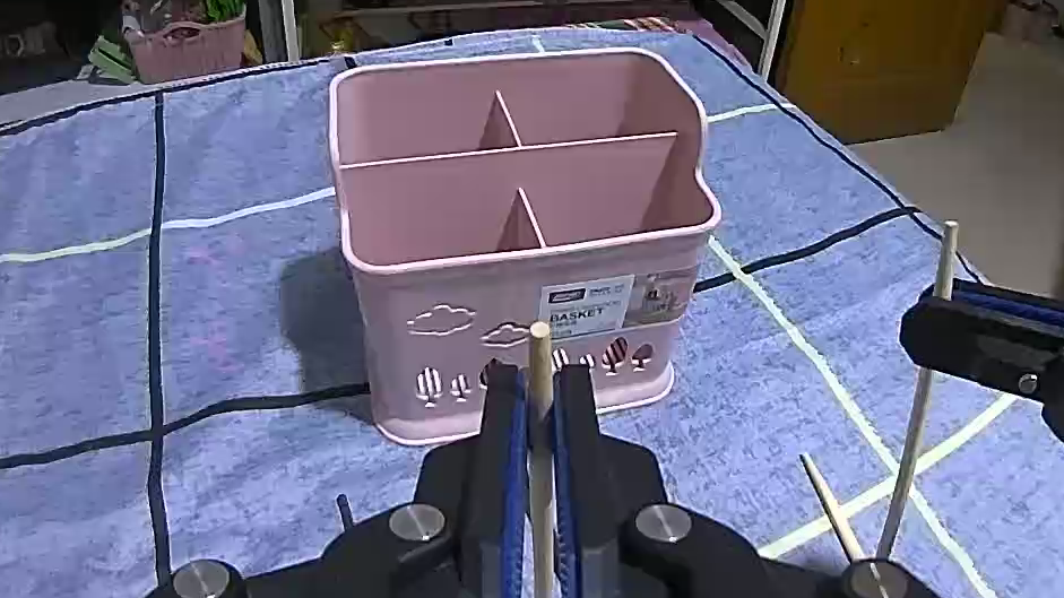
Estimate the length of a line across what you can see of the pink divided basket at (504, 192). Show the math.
Physical size ≈ 15.0 cm
Edge pixels: (348, 260), (719, 217)
Size in the image = √((719 − 348)² + (260 − 217)²) = 373 px
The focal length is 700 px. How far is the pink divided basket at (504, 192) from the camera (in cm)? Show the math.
Depth = focal length × physical size ÷ size in the image = 700 × 15.0 ÷ 373 = 28.2 cm
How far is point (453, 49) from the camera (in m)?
0.574
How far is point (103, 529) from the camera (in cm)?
23.7
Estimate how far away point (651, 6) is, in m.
1.624
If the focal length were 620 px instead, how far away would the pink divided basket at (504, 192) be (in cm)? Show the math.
Depth = focal length × physical size ÷ size in the image = 620 × 15.0 ÷ 373 = 24.9 cm
